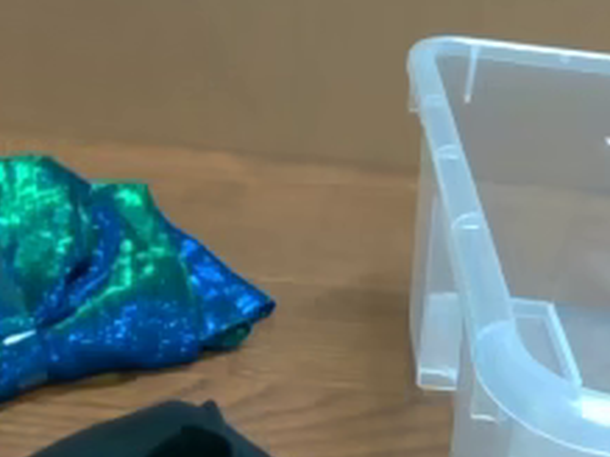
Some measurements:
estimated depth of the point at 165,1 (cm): 58.9
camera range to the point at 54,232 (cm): 43.1
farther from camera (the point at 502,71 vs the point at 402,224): point at 402,224
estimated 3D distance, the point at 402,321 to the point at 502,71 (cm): 13.3
